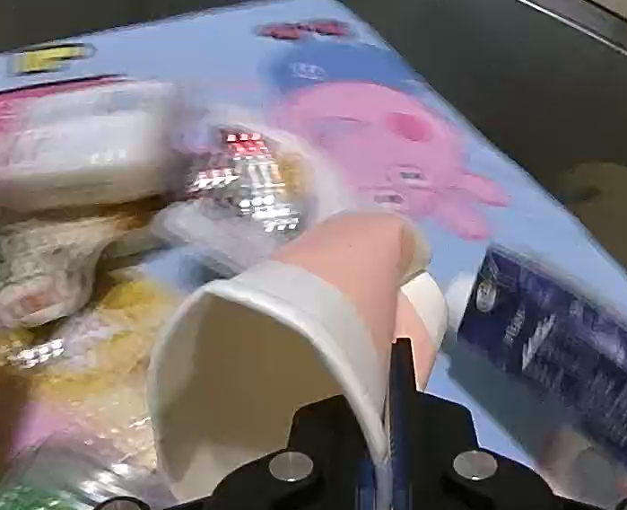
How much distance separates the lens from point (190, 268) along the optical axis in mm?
282

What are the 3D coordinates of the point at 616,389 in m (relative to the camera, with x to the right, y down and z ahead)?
(0.116, 0.055, 0.187)

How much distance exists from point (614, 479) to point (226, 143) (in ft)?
0.895

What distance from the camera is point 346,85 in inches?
16.38

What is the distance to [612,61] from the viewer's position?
0.551 metres

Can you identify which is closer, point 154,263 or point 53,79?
point 154,263

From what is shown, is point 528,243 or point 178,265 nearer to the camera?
point 178,265

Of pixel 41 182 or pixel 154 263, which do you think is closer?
pixel 41 182

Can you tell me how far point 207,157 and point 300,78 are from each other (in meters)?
0.171

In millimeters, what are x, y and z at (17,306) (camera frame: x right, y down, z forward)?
(-145, 27, 240)

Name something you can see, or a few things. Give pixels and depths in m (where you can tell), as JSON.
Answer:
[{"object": "dark blue milk carton", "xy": [575, 353], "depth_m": 0.201}, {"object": "paper cup", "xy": [297, 353]}]

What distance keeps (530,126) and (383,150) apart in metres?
0.377

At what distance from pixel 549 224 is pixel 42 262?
1.035ft

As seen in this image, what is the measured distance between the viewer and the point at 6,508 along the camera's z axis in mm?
182

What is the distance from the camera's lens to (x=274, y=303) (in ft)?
0.345

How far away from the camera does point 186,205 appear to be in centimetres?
25.3

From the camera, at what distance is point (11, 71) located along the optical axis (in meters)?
0.362

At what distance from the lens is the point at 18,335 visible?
0.233 metres
